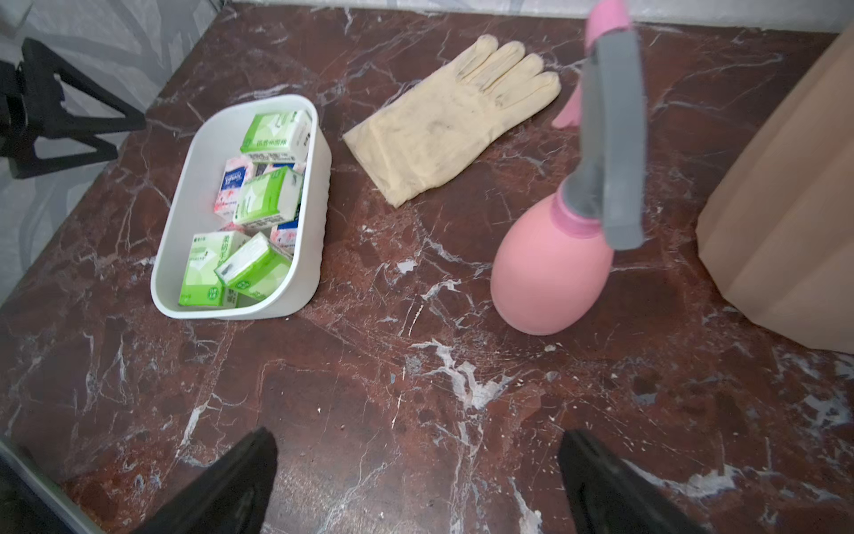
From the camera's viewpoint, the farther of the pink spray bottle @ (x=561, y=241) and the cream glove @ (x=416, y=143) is the cream glove.
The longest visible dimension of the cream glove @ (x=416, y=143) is 249 mm.
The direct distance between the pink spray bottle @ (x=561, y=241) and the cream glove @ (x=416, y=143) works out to 248 mm.
